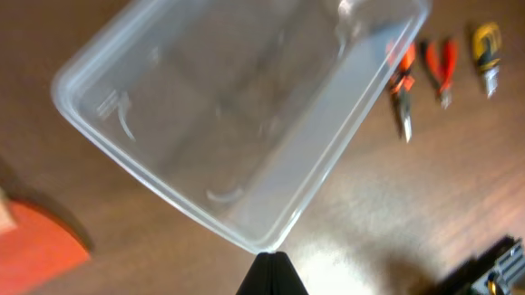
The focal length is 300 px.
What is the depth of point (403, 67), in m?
0.42
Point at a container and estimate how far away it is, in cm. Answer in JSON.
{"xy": [220, 90], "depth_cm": 31.5}
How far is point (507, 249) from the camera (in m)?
0.54
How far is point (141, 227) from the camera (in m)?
0.28
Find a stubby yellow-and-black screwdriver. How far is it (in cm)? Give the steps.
Position in the image: (486, 46)
Edge pixels: (486, 23), (486, 91)
Size in the image = 91 - 23 = 68 px
Physical size: about 11.4 cm
Distance = focal length * physical size / size in the image = 300 * 11.4 / 68 = 50.3 cm
